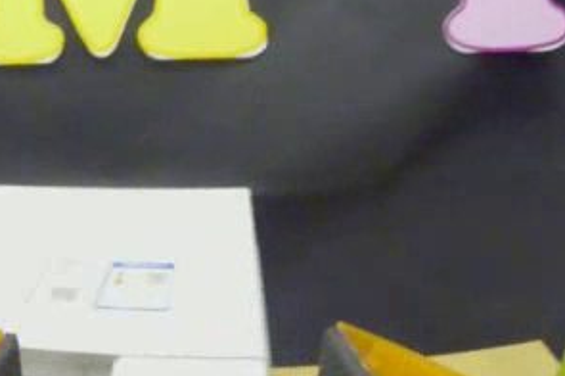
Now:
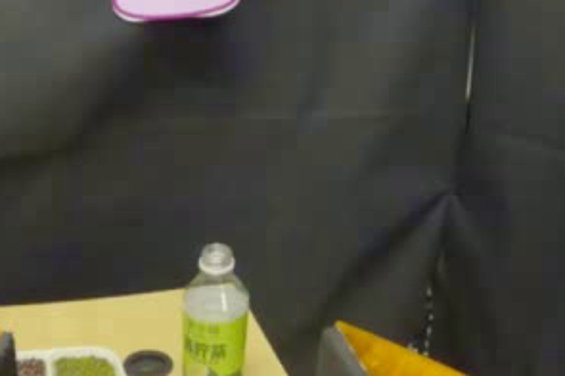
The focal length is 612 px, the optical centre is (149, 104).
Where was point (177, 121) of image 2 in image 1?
[502, 167]
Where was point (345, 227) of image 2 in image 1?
out of view
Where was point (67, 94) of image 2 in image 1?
[398, 131]
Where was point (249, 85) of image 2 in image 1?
out of view
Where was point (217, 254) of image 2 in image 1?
out of view
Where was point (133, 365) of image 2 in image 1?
out of view
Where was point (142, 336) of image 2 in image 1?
out of view
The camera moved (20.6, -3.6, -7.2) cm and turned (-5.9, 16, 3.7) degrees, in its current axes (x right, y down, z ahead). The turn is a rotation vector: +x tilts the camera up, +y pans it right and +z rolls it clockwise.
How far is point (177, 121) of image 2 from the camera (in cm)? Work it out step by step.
Match in image 1: (502, 167)
Lens distortion: too large to triangulate
Depth ≈ 85.7 cm
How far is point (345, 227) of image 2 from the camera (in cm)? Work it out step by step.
Match in image 1: out of view, so can't triangulate
Depth ≈ 93.1 cm
